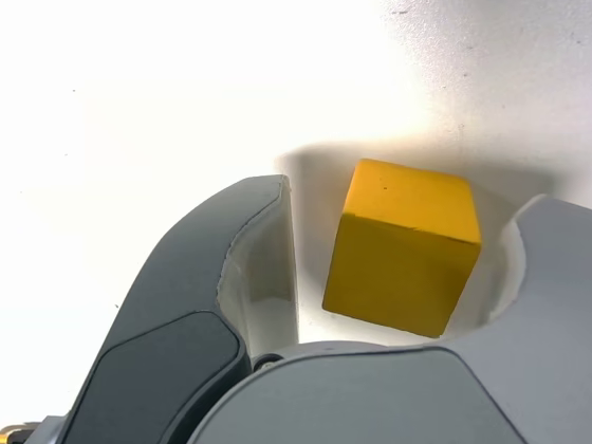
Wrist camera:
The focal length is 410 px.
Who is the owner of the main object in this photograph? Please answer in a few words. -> Cannot be determined from the photograph.
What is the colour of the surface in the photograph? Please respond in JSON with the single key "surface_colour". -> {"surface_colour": "white"}
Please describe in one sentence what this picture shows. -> The picture shows a yellow-orange cube resting on a white surface between the grey fingers of a gripper.
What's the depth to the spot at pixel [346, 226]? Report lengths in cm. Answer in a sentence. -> In camera coordinates, the spot at pixel [346, 226] has a depth of 12.3 centimetres.
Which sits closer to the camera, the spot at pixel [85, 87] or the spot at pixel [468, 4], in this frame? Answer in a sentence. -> When the spot at pixel [85, 87] and the spot at pixel [468, 4] are compared by distance to the camera, the closer is the spot at pixel [468, 4].
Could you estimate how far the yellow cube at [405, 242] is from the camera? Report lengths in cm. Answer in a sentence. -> The yellow cube at [405, 242] has a depth from the camera of 12.1 centimetres.
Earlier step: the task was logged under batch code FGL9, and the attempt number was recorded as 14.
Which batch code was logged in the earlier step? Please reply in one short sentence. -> The batch code logged was FGL9.
